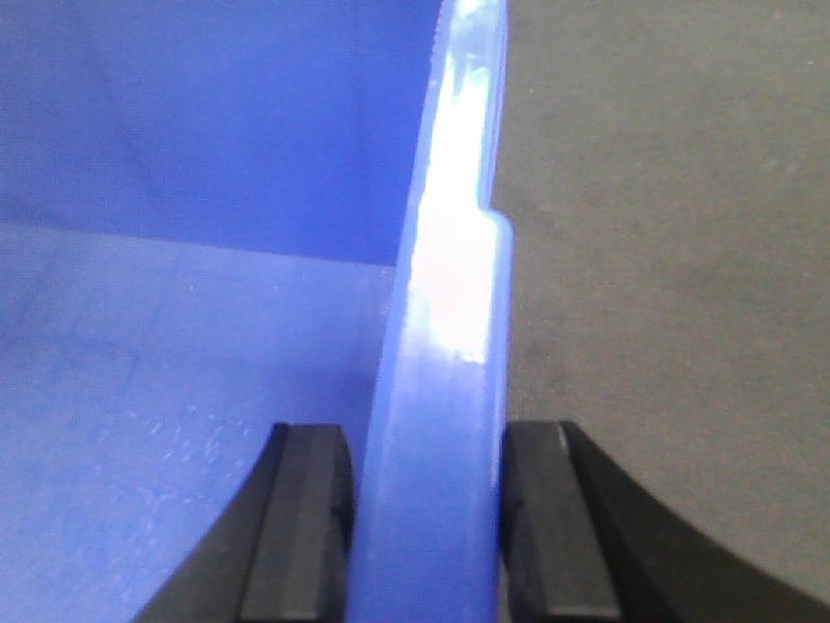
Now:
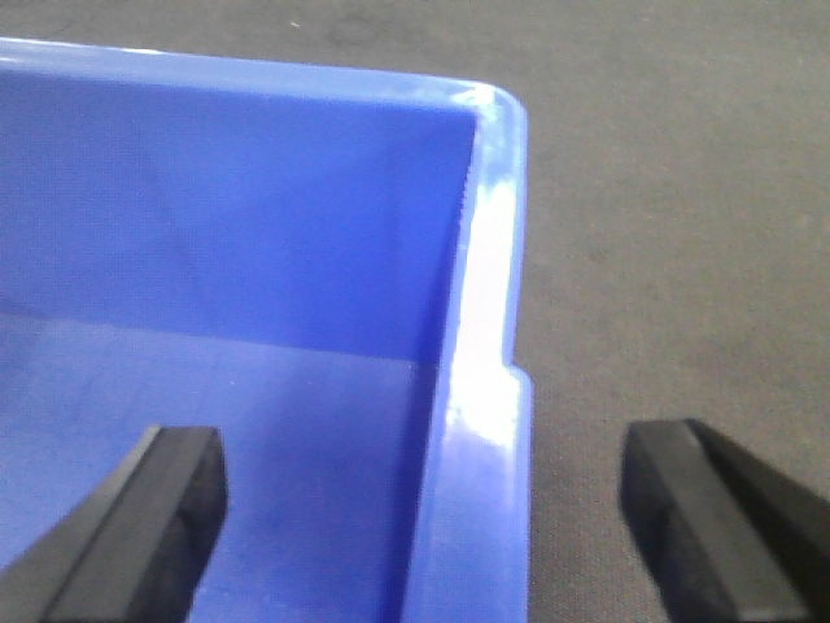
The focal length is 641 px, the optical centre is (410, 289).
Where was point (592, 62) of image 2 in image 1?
[588, 27]
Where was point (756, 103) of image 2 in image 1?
[735, 58]
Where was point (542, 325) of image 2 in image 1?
[548, 260]
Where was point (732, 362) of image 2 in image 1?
[703, 284]
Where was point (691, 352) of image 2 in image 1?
[670, 277]
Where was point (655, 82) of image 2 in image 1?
[645, 43]
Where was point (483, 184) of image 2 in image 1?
moved
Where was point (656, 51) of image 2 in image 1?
[646, 13]
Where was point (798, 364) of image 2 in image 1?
[758, 282]
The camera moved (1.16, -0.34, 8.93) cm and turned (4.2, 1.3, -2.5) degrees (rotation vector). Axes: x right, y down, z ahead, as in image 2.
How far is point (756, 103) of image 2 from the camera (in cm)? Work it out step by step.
Same point in image 1: (735, 58)
Lens distortion: small
Without the rotation = (735, 58) rotated by (-4.2, -1.3, 2.5) degrees = (718, 125)
Parallax in x = 718 - 756 = -38 px
Pixels from centre = 718 - 410 = 308 px
Depth = (focal length * move right - pixels from centre * move ahead) / parallax = (641 * 1.16 - 308 * 8.93) / (-38) = (743.56 - 2750.44) / (-38) = -2006.88 / (-38) = 52.8 cm
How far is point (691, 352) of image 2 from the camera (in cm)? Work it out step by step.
Same point in image 1: (670, 277)
Lens distortion: small
Without the rotation = (670, 277) rotated by (-4.2, -1.3, 2.5) degrees = (653, 335)
Parallax in x = 653 - 691 = -38 px
Pixels from centre = 653 - 410 = 243 px
Depth = (focal length * move right - pixels from centre * move ahead) / parallax = (641 * 1.16 - 243 * 8.93) / (-38) = (743.56 - 2169.99) / (-38) = -1426.43 / (-38) = 37.5 cm
